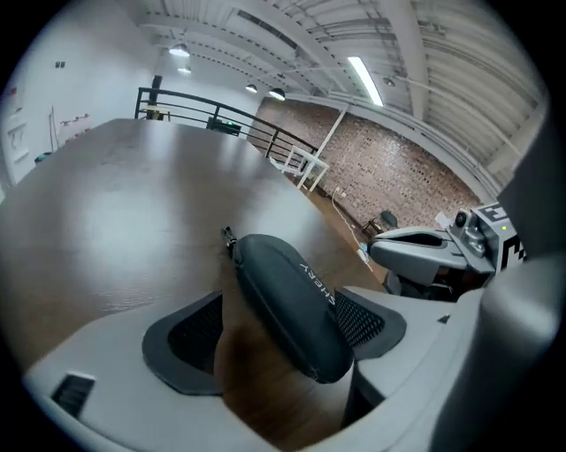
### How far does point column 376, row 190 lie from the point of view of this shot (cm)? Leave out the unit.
268

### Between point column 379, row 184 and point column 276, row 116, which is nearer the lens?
point column 379, row 184

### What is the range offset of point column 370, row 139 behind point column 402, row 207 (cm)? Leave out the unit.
35

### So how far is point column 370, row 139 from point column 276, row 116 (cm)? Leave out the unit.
433

